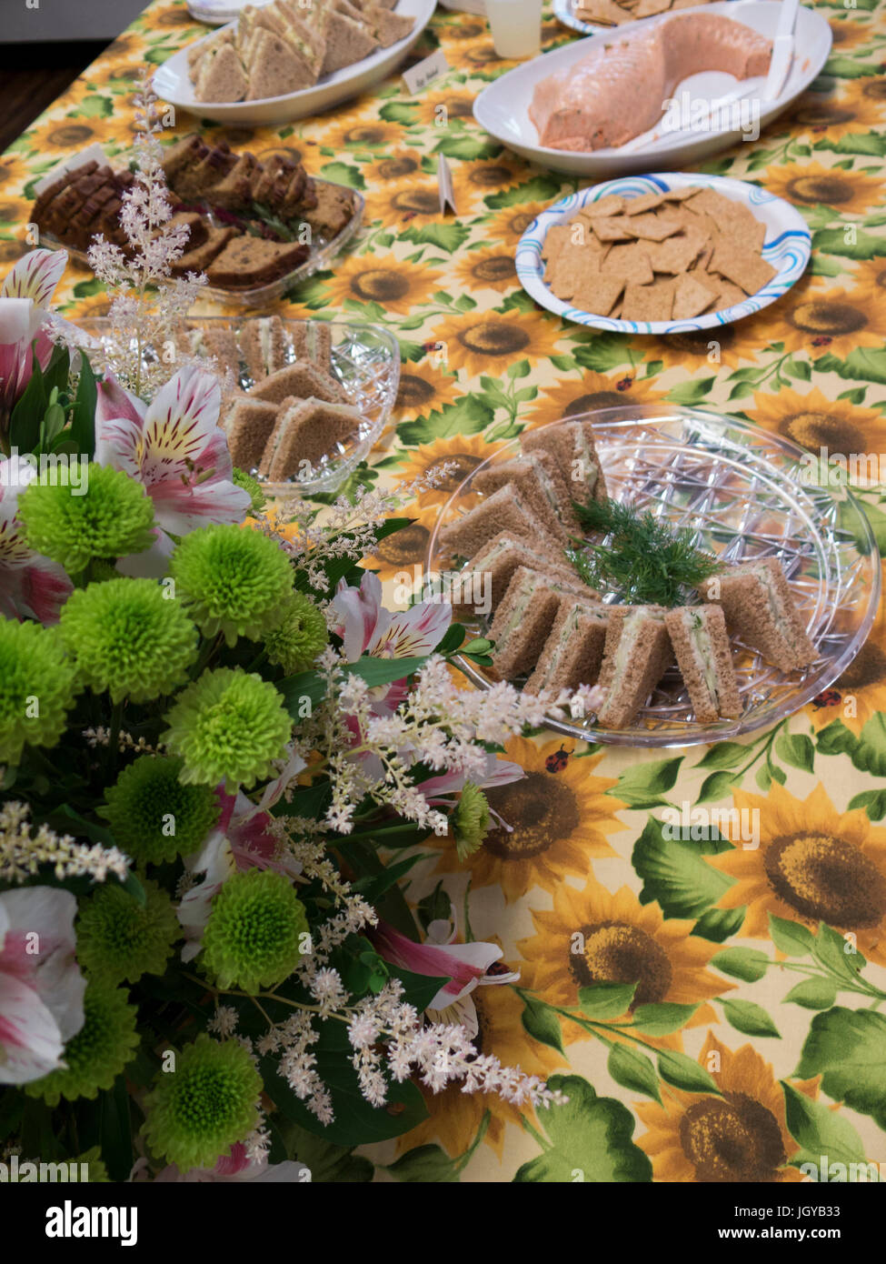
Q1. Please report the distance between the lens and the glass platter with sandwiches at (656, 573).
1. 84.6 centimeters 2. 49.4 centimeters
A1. 1. 84.6 centimeters

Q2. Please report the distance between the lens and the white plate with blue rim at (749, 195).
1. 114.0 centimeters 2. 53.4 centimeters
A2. 1. 114.0 centimeters

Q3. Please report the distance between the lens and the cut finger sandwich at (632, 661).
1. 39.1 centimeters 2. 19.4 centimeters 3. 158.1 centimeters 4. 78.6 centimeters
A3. 4. 78.6 centimeters

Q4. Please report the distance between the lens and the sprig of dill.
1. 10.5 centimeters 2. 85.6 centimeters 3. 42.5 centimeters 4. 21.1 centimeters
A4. 2. 85.6 centimeters

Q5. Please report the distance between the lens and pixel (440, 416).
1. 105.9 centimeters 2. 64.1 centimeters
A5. 1. 105.9 centimeters

